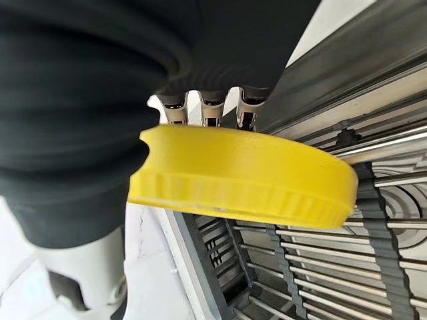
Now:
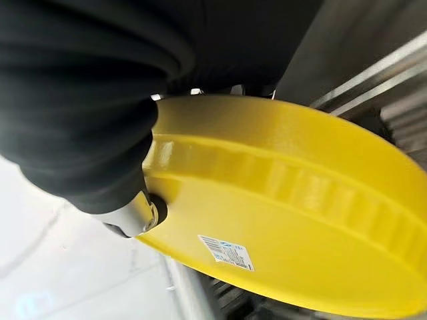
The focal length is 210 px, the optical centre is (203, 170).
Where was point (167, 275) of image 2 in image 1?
[172, 259]
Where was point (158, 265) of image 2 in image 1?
[164, 251]
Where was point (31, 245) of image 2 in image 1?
hidden
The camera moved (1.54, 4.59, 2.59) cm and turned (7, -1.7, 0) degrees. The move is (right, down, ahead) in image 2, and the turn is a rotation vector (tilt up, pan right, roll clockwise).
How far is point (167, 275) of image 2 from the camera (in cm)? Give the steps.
Match in image 1: (172, 259)
Lens distortion: small
Without the rotation = (172, 259) rotated by (-7, 1.7, 0) degrees = (177, 291)
Parallax in y = 291 − 275 = 16 px
Pixels from centre = 291 − 170 = 121 px
Depth = (focal length × move down − pixels from centre × move ahead) ÷ parallax = (210 × 4.59 − 121 × 2.59) ÷ 16 = (963.9 − 313.39) ÷ 16 = 650.51 ÷ 16 = 40.7 cm
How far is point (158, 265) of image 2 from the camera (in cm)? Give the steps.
Match in image 1: (164, 251)
Lens distortion: small
Without the rotation = (164, 251) rotated by (-7, 1.7, 0) degrees = (168, 282)
Parallax in y = 282 − 265 = 17 px
Pixels from centre = 282 − 170 = 112 px
Depth = (focal length × move down − pixels from centre × move ahead) ÷ parallax = (210 × 4.59 − 112 × 2.59) ÷ 17 = (963.9 − 290.08) ÷ 17 = 673.82 ÷ 17 = 39.6 cm
